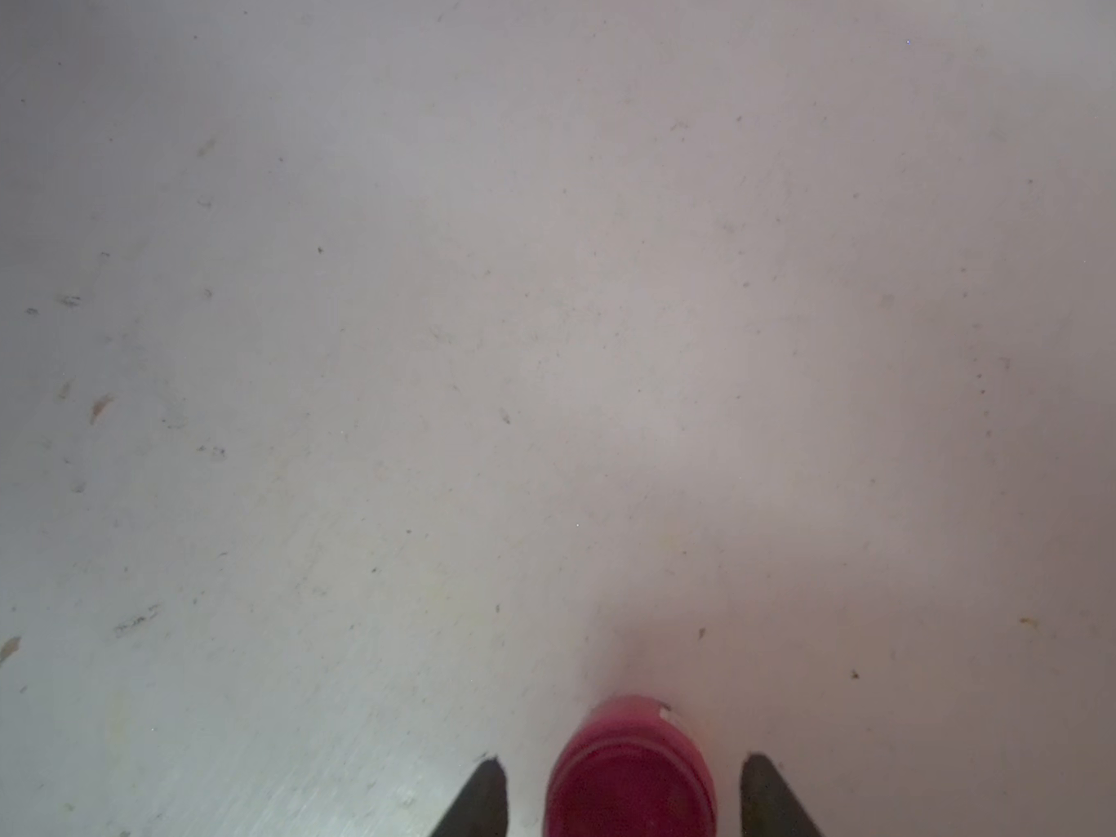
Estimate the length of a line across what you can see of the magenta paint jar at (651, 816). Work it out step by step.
True span: about 2.9 cm
Endpoints: (544, 816), (715, 816)
Apparent span = 715 - 544 = 171 px
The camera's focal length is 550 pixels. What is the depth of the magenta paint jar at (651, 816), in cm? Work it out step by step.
Distance = focal length * true span / apparent span = 550 * 2.9 / 171 = 9.3 cm
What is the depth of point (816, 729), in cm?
12.6
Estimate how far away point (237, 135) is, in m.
0.168
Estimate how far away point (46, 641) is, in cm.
14.1
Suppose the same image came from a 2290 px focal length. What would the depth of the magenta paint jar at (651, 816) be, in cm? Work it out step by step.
Distance = focal length * true span / apparent span = 2290 * 2.9 / 171 = 38.8 cm
